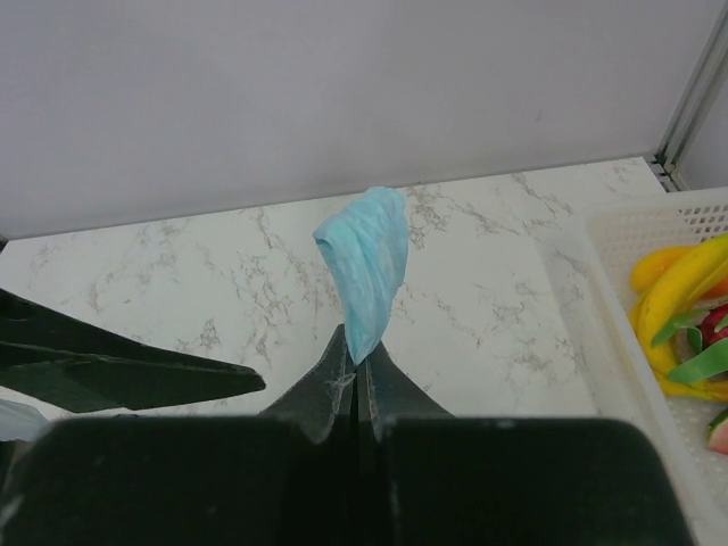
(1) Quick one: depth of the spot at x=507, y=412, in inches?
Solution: 19.0 inches
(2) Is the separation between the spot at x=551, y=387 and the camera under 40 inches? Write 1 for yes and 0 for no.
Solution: 1
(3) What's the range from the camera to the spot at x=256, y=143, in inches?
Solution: 26.8 inches
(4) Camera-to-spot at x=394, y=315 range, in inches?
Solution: 22.9 inches
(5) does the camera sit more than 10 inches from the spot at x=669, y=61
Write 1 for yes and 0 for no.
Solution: 1
